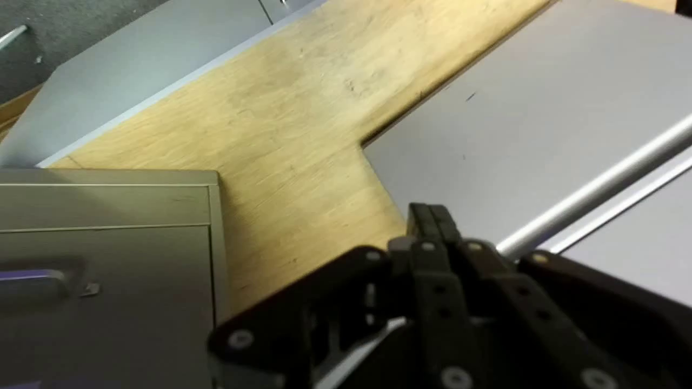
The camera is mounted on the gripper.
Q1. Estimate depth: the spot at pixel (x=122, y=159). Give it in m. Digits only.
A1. 0.526

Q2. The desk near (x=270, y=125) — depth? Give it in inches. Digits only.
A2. 22.0

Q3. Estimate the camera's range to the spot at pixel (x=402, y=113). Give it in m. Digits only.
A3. 0.627

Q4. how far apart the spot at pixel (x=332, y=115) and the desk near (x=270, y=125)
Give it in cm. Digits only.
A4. 9.2

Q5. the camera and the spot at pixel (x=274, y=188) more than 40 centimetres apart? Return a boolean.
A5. true

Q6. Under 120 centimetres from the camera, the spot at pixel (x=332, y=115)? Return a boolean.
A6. true

